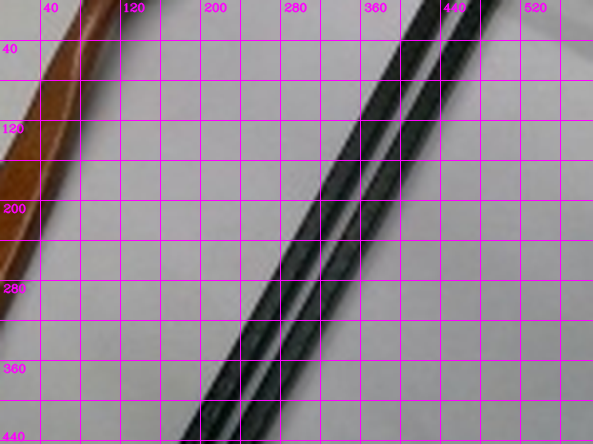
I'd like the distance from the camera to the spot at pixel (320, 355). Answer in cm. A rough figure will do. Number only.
16
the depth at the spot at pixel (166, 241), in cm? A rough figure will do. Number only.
18
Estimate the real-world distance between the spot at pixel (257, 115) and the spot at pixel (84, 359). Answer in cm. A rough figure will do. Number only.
7
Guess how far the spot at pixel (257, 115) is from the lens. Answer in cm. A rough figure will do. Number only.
19
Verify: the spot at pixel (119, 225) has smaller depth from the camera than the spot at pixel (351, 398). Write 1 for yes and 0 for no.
0
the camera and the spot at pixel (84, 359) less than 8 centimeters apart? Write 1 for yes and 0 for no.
0
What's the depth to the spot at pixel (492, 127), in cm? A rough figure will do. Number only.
19
